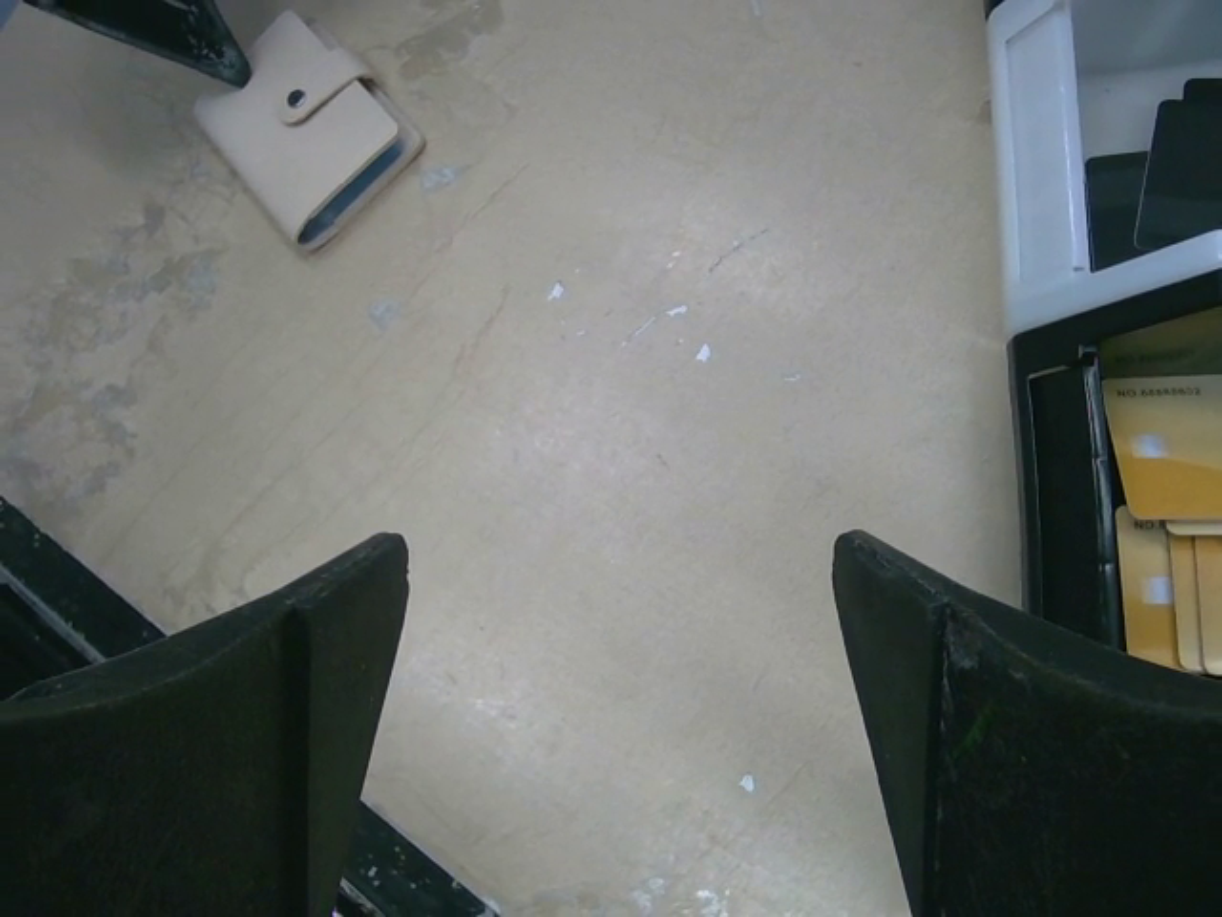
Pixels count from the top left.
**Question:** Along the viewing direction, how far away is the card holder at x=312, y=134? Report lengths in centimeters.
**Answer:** 34.9 centimeters

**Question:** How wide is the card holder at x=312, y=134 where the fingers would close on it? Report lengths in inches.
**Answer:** 3.1 inches

